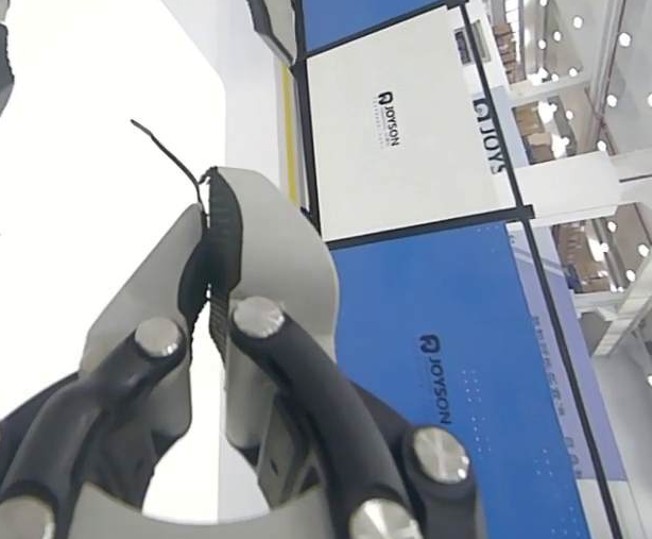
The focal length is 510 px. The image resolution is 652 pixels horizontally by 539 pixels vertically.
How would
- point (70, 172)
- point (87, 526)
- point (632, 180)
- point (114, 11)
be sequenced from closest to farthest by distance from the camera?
1. point (87, 526)
2. point (70, 172)
3. point (114, 11)
4. point (632, 180)

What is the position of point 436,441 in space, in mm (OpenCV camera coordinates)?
(15, 23, 77)

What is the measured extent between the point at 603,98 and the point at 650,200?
1357mm

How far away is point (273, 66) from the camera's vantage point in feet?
8.871

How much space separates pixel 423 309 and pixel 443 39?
4.877ft

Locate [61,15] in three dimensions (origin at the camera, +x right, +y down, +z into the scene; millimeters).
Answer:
(-231, -227, 358)

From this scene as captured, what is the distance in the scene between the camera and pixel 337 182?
272.3cm

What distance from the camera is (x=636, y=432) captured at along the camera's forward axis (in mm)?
7722

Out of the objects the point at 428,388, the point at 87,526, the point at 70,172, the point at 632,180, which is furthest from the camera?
the point at 632,180

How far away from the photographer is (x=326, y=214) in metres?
2.701

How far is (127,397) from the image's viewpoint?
0.237 ft

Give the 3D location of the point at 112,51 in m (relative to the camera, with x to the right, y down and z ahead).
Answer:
(-0.212, -0.222, 0.425)

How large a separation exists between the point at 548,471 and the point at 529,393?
0.905 ft

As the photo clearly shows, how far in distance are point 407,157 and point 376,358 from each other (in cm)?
103.8

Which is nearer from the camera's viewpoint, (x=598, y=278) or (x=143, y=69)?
(x=143, y=69)

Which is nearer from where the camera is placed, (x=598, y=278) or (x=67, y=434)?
(x=67, y=434)

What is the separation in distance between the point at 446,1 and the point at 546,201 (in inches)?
161.63

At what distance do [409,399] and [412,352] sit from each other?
20.6cm

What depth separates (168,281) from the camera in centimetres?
9.4

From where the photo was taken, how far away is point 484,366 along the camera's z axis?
2309 millimetres

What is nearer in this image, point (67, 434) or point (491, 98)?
point (67, 434)

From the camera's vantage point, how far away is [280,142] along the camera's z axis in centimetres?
262.7

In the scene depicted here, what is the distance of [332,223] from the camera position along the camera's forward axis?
2681mm
